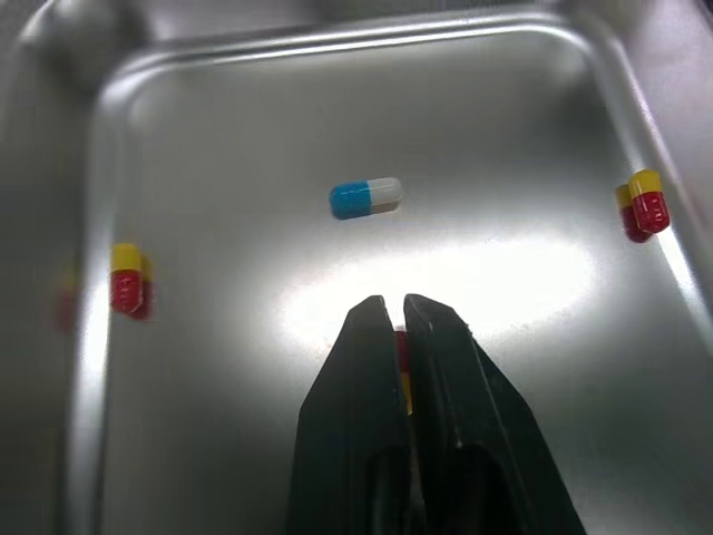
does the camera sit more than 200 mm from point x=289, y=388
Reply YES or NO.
NO
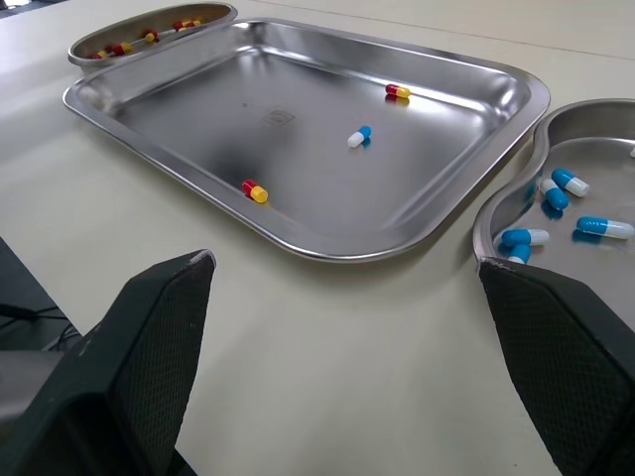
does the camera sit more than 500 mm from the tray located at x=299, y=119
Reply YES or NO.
NO
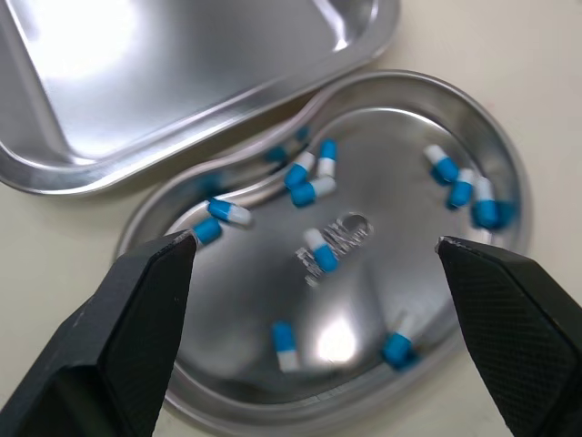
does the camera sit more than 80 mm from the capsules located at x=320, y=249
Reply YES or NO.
YES
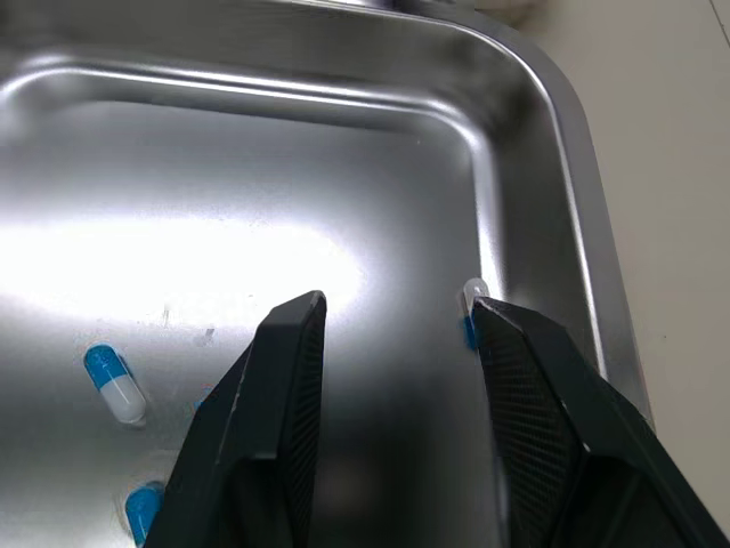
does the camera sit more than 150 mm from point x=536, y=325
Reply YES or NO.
NO
